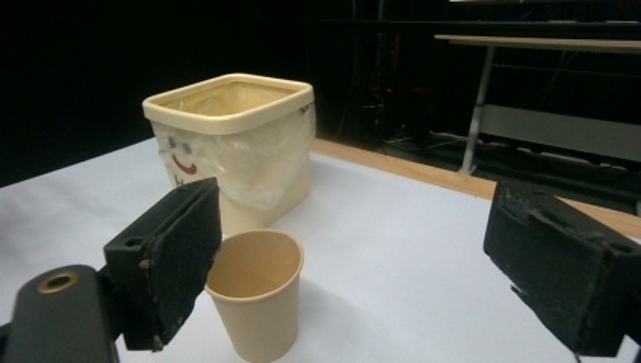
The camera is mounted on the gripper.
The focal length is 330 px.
the spot at <294, 259> distance from lens (cm)	26.4
deeper of the spot at <337, 209> and the spot at <207, 254>	spot at <337, 209>
the spot at <614, 192> distance from lens (cm)	156.3
the spot at <377, 53> vs the spot at <180, 64> farther	spot at <377, 53>
the spot at <197, 76> depth estimate (cm)	118.5
3D dist the spot at <614, 192> to the spot at <207, 254> (cm)	206.4
3D distance between the spot at <294, 259> and the spot at <197, 76> (cm)	110.5
